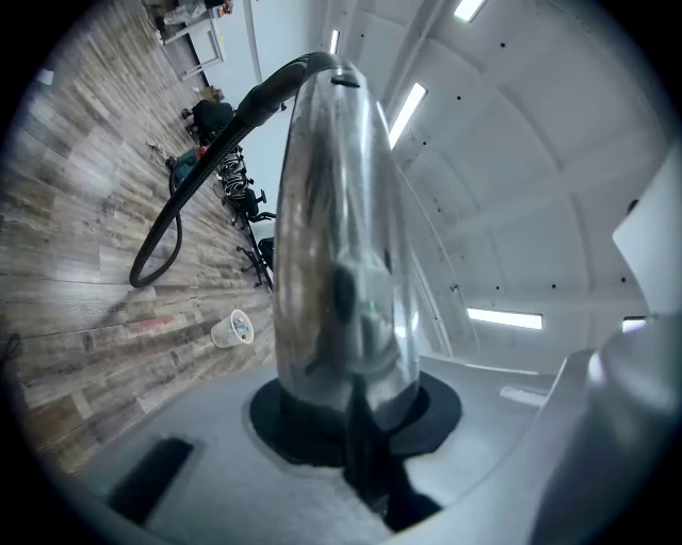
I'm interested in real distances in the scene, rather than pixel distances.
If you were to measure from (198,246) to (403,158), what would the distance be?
3.759m

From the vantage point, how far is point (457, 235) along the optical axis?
2.759 metres

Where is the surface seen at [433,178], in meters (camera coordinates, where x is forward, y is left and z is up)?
(2.604, -1.661, 1.777)

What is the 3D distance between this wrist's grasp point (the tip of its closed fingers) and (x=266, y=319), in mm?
2377

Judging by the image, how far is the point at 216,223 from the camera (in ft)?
5.506

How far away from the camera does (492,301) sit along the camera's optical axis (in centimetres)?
240.4

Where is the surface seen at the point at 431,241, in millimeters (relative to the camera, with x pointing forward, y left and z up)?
(3020, -1724, 606)

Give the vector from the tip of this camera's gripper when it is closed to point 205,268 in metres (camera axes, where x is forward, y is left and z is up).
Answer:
(1.073, 1.291, 0.072)

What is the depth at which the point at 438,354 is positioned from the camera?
3.093m

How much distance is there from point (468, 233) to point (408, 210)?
1.294 m

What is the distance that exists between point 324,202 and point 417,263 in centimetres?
304.4

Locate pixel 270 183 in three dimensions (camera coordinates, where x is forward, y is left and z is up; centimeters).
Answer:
(294.3, 159.9, 183.7)

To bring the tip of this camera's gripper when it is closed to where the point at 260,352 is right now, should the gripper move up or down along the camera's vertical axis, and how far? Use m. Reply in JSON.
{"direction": "down", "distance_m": 0.836}

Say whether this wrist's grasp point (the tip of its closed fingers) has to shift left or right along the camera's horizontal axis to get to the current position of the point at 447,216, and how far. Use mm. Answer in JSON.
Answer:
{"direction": "right", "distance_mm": 1991}

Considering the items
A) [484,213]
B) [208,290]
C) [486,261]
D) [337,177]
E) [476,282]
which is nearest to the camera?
[337,177]

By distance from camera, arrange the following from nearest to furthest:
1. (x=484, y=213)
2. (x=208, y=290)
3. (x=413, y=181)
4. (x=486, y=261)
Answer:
1. (x=208, y=290)
2. (x=484, y=213)
3. (x=486, y=261)
4. (x=413, y=181)

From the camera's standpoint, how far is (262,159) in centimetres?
293.1

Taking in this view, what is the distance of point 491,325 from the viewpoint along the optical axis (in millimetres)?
2468

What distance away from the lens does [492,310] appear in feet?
5.617

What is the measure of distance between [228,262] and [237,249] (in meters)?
0.466

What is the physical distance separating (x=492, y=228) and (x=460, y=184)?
0.903 m

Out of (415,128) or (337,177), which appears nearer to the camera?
(337,177)

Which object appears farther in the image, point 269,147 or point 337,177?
point 269,147

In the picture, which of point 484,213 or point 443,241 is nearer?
point 484,213

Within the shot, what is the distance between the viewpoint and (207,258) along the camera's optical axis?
1.268 metres

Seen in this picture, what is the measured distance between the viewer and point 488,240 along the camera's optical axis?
7.118 ft

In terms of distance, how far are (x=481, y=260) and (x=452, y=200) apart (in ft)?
4.024
